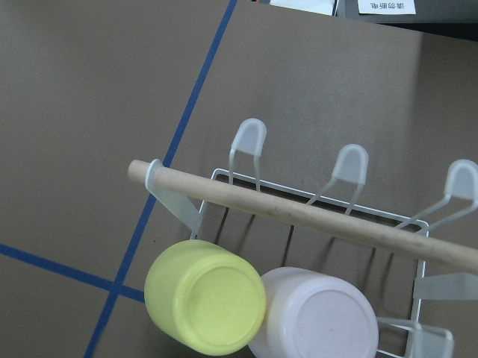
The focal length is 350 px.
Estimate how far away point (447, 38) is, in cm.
43.1
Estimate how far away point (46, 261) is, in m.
0.372
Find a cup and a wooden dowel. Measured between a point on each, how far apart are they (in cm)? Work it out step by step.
Cup: pixel (205, 294), depth ≈ 19.5 cm
Wooden dowel: pixel (412, 245), depth ≈ 18.2 cm
Difference across the image ≈ 11.5 cm
Depth difference = 19.5 - 18.2 = 1.3 cm
Distance = √(difference across the image² + depth difference²) = √(11.5² + 1.3²) = 11.6 cm
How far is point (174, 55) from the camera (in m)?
0.451
